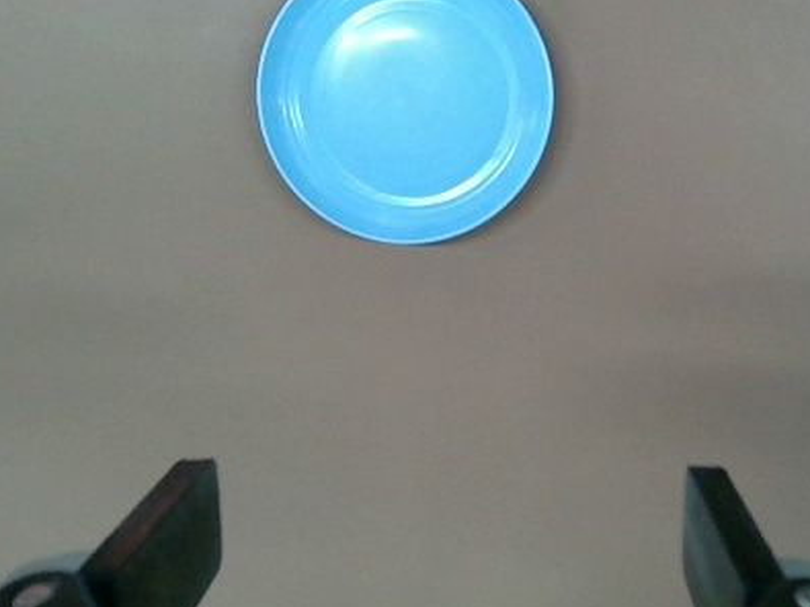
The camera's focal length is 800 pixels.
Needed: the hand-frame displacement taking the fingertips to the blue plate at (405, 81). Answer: left by 2.3 inches, up by 3.7 inches, forward by 15.7 inches
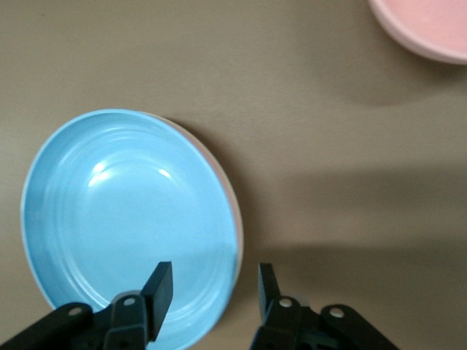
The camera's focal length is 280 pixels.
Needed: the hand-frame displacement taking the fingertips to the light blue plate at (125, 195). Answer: left by 3.3 inches, up by 1.3 inches, forward by 3.5 inches
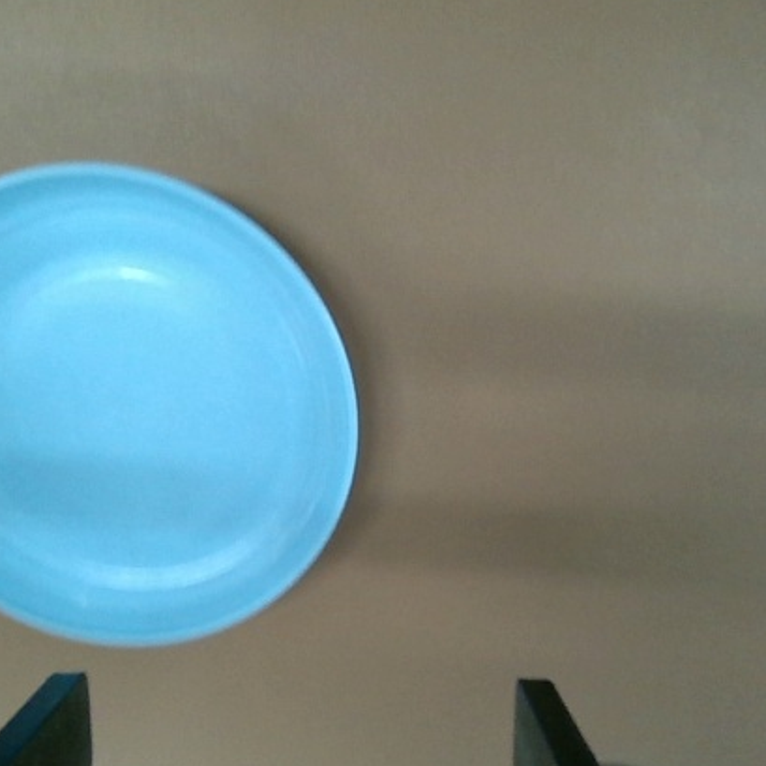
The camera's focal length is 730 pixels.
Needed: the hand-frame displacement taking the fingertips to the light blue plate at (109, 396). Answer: left by 3.6 inches, up by 2.3 inches, forward by 5.9 inches
